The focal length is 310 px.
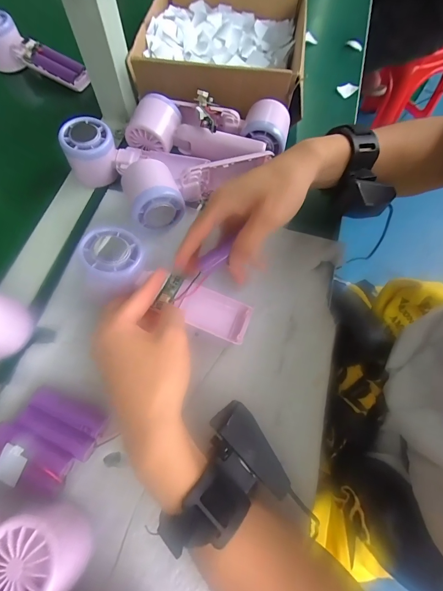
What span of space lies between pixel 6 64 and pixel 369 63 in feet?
3.796

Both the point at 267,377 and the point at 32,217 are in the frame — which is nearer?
the point at 267,377

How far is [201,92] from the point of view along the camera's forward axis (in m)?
0.375

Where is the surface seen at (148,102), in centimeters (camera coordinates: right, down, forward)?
(-8.6, -22.5, 37.2)

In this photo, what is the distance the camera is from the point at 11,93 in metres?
0.499

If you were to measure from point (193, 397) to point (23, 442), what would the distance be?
0.446 feet

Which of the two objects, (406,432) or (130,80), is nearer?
(406,432)

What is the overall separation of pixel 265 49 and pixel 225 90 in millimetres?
137

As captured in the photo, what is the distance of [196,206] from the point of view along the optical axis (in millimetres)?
359

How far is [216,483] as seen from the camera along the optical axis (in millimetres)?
199

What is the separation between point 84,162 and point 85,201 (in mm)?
53

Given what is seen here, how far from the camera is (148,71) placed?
0.383 metres

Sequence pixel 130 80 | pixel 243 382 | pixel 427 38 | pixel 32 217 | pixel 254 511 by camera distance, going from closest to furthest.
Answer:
pixel 254 511
pixel 243 382
pixel 130 80
pixel 32 217
pixel 427 38

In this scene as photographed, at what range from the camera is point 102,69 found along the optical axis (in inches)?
14.80

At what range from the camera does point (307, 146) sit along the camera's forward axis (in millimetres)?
273

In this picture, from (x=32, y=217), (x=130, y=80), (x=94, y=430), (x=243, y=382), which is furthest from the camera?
(x=32, y=217)

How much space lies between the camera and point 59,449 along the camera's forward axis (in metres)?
0.244

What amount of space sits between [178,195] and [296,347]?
189mm

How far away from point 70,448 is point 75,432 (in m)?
0.012

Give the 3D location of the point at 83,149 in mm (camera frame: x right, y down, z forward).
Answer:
(-149, -157, 342)

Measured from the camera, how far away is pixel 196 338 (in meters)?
0.305

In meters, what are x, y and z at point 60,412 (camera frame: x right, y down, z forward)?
(-0.134, 0.098, 0.259)
